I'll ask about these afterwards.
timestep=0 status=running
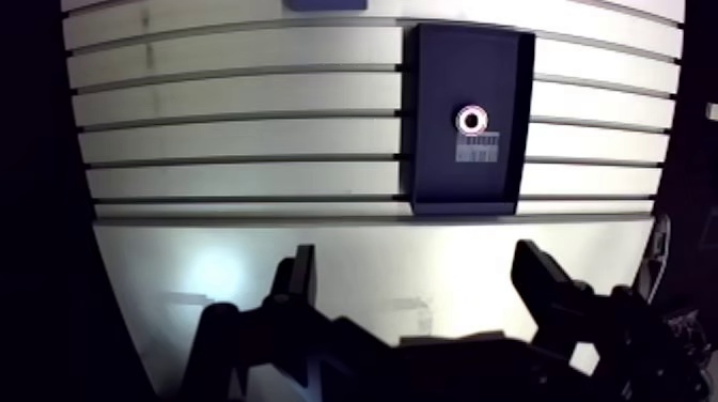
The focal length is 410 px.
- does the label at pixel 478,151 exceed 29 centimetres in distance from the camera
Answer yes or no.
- Yes
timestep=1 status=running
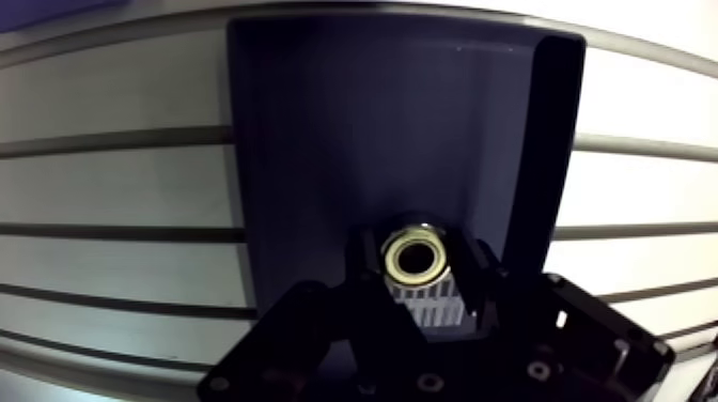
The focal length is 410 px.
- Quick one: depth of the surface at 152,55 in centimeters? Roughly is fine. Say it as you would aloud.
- Fifteen centimetres
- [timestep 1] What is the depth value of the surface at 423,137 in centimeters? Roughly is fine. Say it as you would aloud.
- Sixteen centimetres
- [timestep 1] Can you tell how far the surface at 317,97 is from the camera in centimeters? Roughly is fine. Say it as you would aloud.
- Sixteen centimetres
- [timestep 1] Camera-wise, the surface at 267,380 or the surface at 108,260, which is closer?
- The surface at 267,380
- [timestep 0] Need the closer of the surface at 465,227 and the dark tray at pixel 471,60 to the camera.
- The dark tray at pixel 471,60
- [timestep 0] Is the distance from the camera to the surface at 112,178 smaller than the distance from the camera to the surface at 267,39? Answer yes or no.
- No
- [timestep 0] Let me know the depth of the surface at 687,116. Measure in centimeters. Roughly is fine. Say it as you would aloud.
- Forty-five centimetres
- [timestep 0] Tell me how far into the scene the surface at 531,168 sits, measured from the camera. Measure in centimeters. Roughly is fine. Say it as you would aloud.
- Forty-six centimetres
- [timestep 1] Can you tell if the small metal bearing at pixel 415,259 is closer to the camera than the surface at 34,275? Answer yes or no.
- Yes
